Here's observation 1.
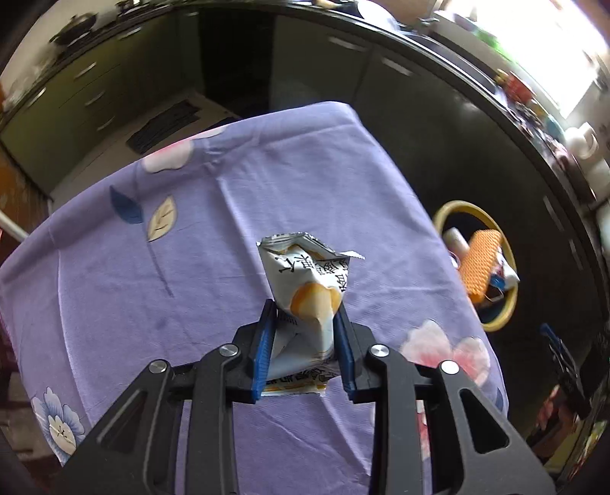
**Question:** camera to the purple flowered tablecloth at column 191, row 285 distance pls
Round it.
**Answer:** 0.20 meters

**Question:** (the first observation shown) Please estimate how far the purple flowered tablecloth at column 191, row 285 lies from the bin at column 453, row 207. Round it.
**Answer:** 0.40 meters

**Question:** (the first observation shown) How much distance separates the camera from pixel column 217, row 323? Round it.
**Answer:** 0.19 meters

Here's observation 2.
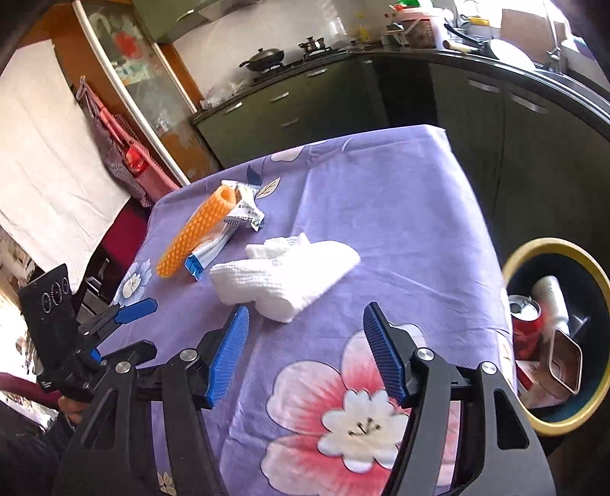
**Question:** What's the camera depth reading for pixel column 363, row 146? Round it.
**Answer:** 0.31 meters

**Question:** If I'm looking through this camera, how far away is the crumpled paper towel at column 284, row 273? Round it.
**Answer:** 0.17 meters

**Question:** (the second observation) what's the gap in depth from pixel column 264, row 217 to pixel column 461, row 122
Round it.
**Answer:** 0.30 meters

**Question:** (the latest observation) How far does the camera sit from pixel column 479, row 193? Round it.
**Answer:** 0.70 meters

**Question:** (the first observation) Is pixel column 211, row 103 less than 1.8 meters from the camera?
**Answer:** yes

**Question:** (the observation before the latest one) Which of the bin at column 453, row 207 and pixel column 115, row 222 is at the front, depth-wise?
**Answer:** pixel column 115, row 222

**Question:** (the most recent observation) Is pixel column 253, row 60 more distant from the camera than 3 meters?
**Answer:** no

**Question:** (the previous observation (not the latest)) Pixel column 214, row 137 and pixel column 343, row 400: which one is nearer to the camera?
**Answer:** pixel column 343, row 400

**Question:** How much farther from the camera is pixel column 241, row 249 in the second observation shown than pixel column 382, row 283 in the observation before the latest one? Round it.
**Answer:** 0.06 meters

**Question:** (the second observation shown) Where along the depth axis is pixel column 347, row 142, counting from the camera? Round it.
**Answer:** 0.32 meters

